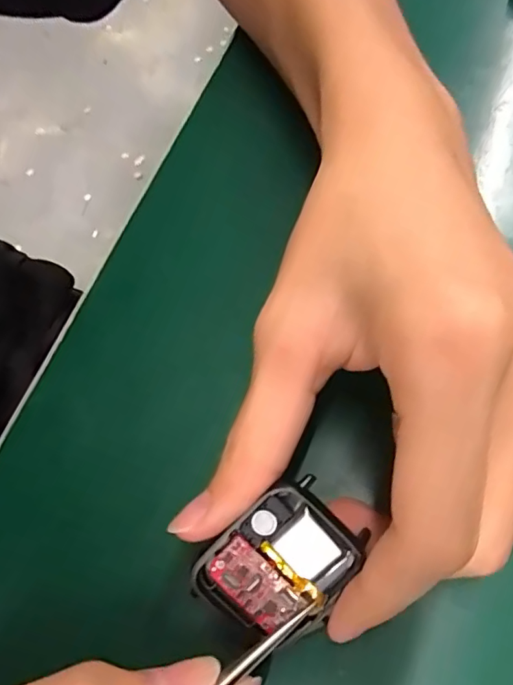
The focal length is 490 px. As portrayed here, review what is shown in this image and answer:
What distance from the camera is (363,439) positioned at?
0.17 m

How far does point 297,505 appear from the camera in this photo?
132mm

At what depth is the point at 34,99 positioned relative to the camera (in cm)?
147.1

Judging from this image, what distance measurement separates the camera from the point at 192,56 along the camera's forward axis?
59.35 inches

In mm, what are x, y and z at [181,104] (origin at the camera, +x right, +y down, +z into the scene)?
(-160, -610, 1472)

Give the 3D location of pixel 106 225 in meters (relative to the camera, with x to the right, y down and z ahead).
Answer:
(-0.322, -0.253, 1.296)

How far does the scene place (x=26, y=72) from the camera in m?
1.48

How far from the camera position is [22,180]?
53.47 inches

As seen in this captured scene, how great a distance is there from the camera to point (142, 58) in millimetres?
1528

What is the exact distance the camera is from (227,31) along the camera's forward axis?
1516 millimetres

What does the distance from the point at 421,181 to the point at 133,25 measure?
5.468ft

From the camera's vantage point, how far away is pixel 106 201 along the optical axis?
130.5 cm

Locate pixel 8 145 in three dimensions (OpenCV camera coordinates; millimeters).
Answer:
(-564, -450, 1403)

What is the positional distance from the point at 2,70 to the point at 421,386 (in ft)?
5.45

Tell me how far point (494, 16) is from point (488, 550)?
0.27 metres

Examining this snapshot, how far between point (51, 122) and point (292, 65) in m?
1.38
